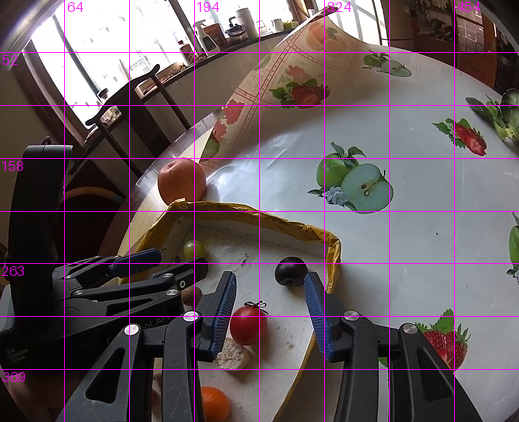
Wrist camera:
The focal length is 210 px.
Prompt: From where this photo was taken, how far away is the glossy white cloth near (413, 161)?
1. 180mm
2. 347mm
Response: 1

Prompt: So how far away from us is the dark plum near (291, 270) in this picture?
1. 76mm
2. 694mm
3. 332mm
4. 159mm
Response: 4

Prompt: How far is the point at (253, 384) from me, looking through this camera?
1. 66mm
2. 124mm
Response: 2

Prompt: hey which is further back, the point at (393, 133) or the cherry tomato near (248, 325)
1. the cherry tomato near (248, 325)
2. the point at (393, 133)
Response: 2

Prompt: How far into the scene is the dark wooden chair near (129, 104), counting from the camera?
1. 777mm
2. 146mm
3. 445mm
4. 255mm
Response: 1

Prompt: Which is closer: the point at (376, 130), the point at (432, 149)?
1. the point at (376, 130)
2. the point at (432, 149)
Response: 2

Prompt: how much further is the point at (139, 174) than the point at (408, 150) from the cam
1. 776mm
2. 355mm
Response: 1

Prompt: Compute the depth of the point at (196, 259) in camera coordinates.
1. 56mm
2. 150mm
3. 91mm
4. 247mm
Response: 2

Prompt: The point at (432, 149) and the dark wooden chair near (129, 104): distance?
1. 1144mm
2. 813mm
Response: 1

